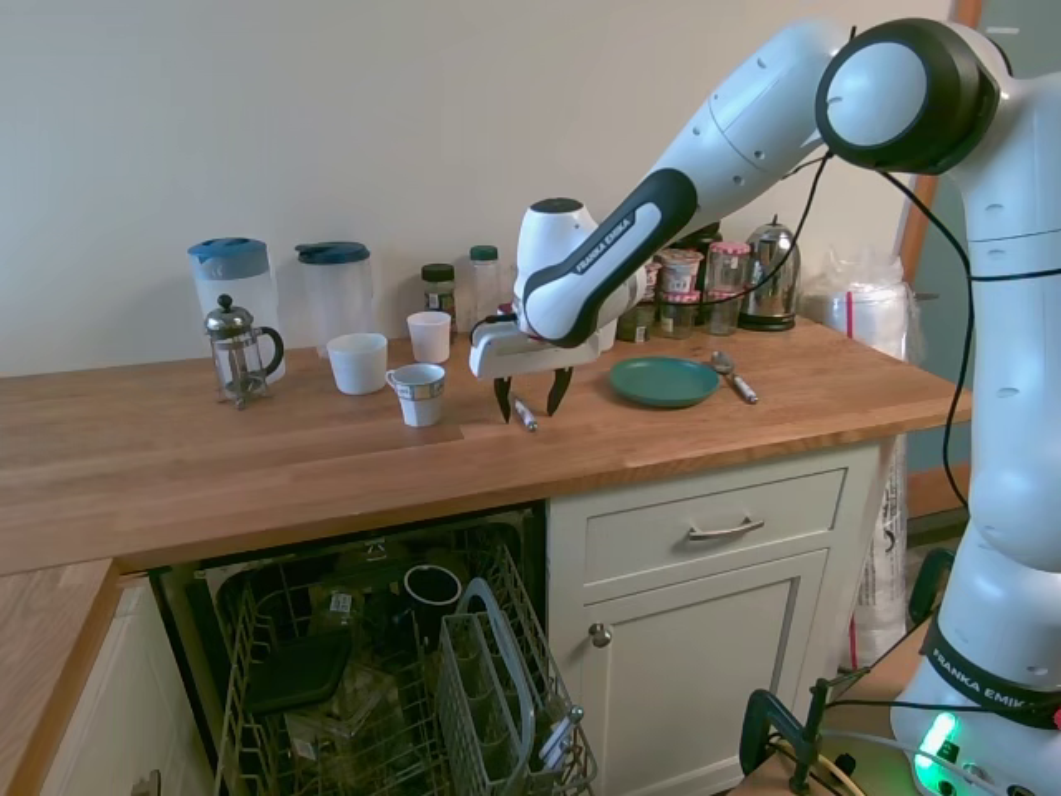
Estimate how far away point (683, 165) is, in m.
0.642
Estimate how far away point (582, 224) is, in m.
0.816
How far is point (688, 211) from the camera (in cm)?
64.5
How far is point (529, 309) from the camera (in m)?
0.769
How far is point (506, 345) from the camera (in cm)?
92.6
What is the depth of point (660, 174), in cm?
64.7
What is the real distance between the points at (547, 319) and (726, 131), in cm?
26.6
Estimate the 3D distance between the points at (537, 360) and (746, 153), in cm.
42.9
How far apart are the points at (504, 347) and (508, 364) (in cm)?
2.8
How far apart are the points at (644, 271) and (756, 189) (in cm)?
20.2
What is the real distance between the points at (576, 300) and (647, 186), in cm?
14.5
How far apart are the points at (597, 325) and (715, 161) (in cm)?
22.2
